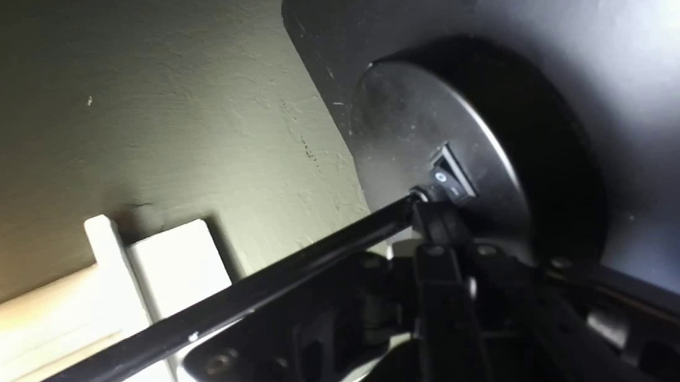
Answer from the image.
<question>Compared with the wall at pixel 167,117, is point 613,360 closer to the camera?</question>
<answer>Yes.</answer>
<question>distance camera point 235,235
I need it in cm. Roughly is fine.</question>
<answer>It's 40 centimetres away.</answer>
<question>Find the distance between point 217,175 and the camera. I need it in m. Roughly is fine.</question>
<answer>The camera is 0.41 metres from point 217,175.</answer>
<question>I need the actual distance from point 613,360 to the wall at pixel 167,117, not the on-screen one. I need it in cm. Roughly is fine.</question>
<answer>~40 centimetres</answer>
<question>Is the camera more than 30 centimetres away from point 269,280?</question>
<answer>No.</answer>
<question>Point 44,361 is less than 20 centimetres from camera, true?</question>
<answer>No.</answer>
